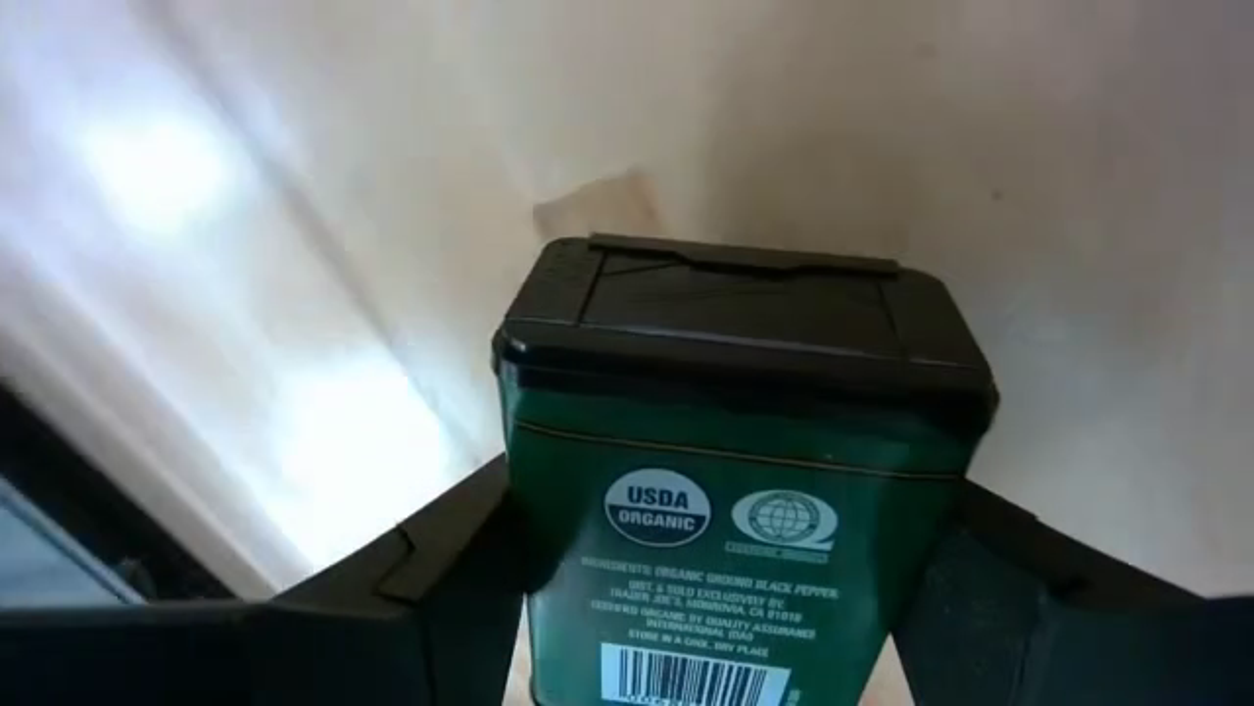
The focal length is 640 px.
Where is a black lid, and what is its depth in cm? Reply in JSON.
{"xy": [690, 314], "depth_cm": 7.3}
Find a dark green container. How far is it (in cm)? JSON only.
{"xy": [751, 395], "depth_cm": 6.7}
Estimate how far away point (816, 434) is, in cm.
6.8
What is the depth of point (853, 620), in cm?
8.3
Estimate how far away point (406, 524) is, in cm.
7.5
